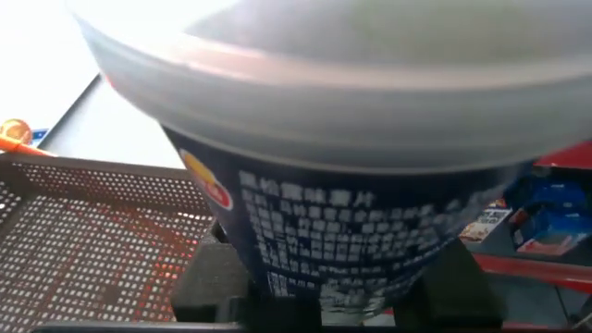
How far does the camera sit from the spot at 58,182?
approximately 18.4 inches
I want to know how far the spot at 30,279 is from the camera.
approximately 16.8 inches
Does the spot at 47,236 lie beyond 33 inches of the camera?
no
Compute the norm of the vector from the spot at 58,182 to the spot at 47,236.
approximately 3.3 inches
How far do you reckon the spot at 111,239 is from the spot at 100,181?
approximately 3.5 inches
